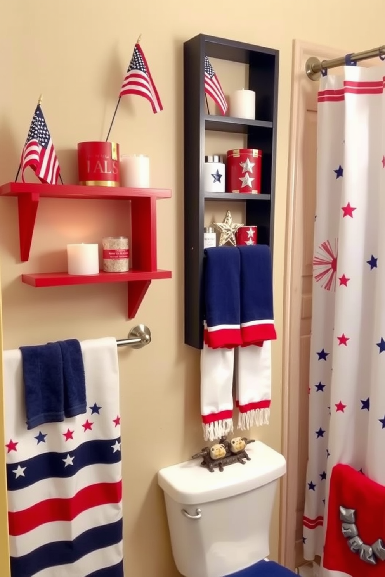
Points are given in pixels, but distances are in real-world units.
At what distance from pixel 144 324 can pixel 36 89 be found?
0.68 m

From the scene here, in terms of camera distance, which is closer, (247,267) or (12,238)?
(12,238)

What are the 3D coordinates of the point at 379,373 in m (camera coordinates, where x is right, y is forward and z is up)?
(0.58, 1.58, -0.26)

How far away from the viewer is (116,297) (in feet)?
4.65

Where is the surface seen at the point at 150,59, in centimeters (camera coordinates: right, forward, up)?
(-11, 139, 62)

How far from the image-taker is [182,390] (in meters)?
1.58

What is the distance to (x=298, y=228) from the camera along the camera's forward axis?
1755 millimetres

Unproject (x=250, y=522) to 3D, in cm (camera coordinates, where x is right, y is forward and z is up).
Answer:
(18, 158, -73)

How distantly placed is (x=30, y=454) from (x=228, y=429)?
2.00 ft

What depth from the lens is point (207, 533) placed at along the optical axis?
4.91 ft

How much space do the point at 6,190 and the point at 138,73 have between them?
440 mm

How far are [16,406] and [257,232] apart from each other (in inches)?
33.9

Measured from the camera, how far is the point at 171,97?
4.71 ft

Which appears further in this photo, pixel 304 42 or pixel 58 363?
pixel 304 42

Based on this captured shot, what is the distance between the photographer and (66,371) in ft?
4.15

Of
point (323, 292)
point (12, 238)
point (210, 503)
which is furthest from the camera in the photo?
point (323, 292)

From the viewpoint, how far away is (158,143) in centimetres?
143

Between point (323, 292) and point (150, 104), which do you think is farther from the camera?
point (323, 292)

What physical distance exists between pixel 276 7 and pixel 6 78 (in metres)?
0.90

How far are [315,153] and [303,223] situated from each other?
0.25m

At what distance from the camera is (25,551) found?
127cm

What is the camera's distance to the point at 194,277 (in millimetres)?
1480

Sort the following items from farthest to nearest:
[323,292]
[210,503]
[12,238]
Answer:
[323,292] → [210,503] → [12,238]
